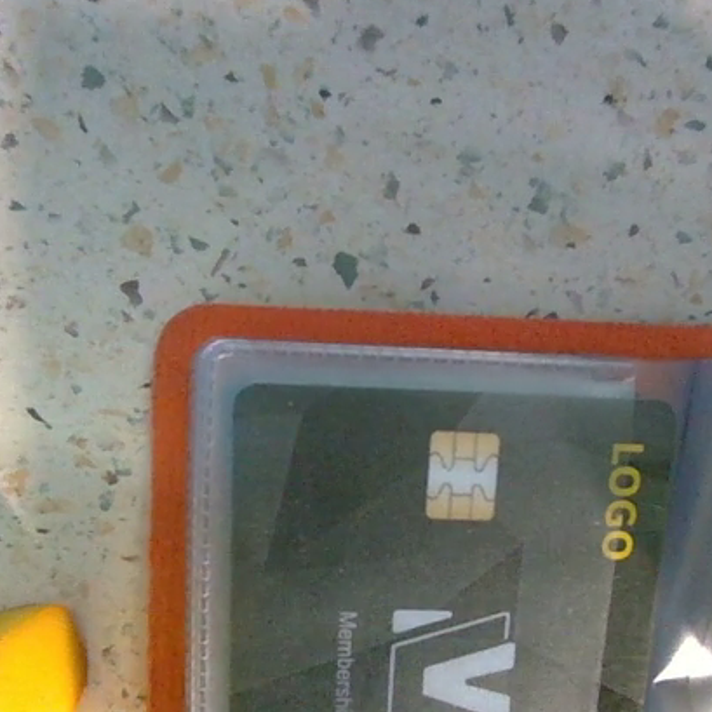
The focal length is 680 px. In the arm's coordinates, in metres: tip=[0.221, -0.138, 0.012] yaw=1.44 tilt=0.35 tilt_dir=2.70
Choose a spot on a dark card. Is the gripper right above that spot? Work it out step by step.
Dark card: pixel (409, 571)
Going straight down, the gripper lands at: (402, 646)
Gap right in the picture ~ 0.000 m
Gap up in the picture ~ 0.012 m
Picture right, in the arm's axes = (cos(yaw), sin(yaw)) = (cos(1.44), sin(1.44)) = (0.130, 0.991)
Picture up, in the arm's axes = (-sin(yaw), cos(yaw)) = (-0.991, 0.130)
Move = gap right * picture right + gap up * picture up = 0.000 * (0.130, 0.991) + 0.012 * (-0.991, 0.130) = (-0.012, 0.002) m
New position = tip + move = (0.221, -0.138) + (-0.012, 0.002) = (0.209, -0.136) m
Distance to move = sqrt((-0.012)**2 + 0.002**2) = 0.012 m
Lined up (within 0.02 m)? 0.012 < 0.02, so yes
